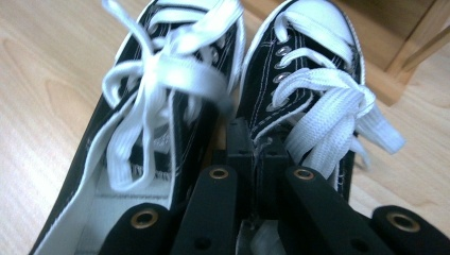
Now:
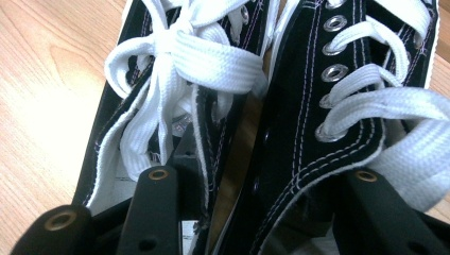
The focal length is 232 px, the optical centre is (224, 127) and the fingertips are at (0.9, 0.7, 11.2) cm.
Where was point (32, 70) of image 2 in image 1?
[26, 100]
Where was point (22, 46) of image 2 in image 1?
[20, 80]
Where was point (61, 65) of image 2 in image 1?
[54, 96]
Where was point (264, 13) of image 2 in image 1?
[232, 55]
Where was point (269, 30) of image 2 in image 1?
[235, 69]
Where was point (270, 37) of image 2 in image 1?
[236, 75]
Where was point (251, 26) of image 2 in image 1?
[221, 63]
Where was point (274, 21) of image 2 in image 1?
[240, 62]
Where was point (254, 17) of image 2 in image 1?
[223, 57]
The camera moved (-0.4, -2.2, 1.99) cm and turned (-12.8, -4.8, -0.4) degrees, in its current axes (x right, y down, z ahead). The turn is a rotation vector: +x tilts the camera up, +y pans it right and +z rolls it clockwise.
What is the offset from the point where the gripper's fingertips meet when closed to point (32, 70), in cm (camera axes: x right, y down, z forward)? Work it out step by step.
Same point in image 1: (26, 100)
Lens distortion: small
With the camera's turn undone = (26, 100) rotated by (12.8, 4.8, 0.4) degrees = (49, 47)
Disparity in y = 47 − 70 = -23 px
Pixels from centre = 47 − 127 = -80 px
Depth = (focal length × move down − pixels from centre × move ahead) / disparity = (232 × (-2.2) − (-80) × 1.99) / (-23) = (-510.4 − (-159.2)) / (-23) = -351.2 / (-23) = 15.3 cm
Right of the camera ≈ -12.9 cm
Down from the camera ≈ -3.8 cm
Offset = (right, down, depth) − fingertips = (-12.9, -3.8, 15.3) − (0.9, 0.7, 11.2) = (-13.8, -4.5, 4.1) cm
Is that point where the fingertips would close? no
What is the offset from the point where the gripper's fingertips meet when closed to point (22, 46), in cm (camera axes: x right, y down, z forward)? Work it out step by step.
Same point in image 1: (20, 80)
Lens distortion: small
With the camera's turn undone = (20, 80) rotated by (12.8, 4.8, 0.4) degrees = (40, 26)
Disparity in y = 26 − 46 = -20 px
Pixels from centre = 26 − 127 = -101 px
Depth = (focal length × move down − pixels from centre × move ahead) / disparity = (232 × (-2.2) − (-101) × 1.99) / (-20) = (-510.4 − (-200.99)) / (-20) = -309.41 / (-20) = 15.5 cm
Right of the camera ≈ -13.7 cm
Down from the camera ≈ -5.4 cm
Offset = (right, down, depth) − fingertips = (-13.7, -5.4, 15.5) − (0.9, 0.7, 11.2) = (-14.6, -6.1, 4.3) cm
Is that point where the fingertips would close? no
